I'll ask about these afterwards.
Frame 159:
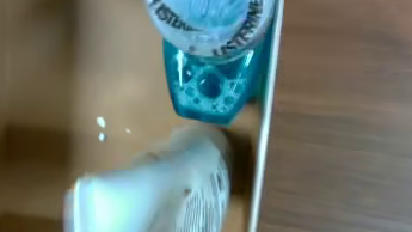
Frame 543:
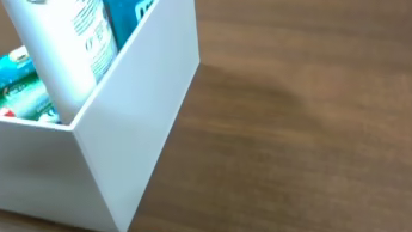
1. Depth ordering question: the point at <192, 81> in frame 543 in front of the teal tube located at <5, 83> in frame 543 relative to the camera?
No.
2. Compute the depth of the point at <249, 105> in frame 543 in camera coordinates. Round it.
I'd say 32 centimetres.
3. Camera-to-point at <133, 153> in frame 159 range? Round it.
I'd say 28 centimetres.
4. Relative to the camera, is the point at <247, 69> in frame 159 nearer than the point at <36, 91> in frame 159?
Yes.
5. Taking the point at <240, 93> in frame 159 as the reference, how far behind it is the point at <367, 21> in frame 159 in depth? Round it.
It's 12 centimetres farther away.
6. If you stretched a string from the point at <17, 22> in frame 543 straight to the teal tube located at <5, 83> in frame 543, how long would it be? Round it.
Close to 14 centimetres.
